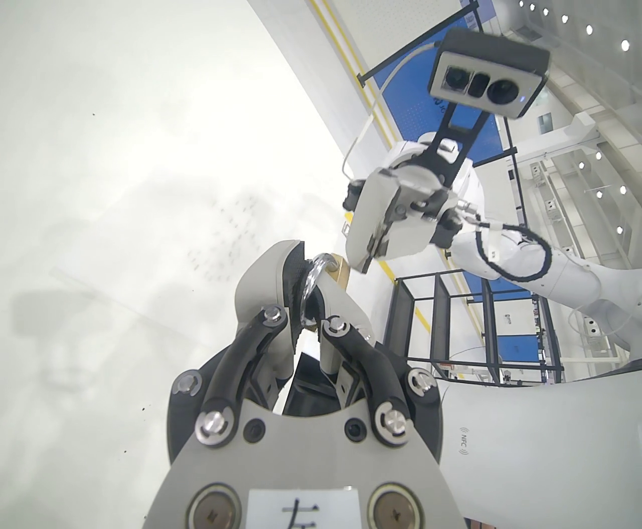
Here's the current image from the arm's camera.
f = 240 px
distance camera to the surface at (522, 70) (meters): 0.13
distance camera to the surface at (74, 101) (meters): 0.21
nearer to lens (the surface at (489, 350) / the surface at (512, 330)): surface at (489, 350)
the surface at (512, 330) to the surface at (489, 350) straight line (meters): 3.72
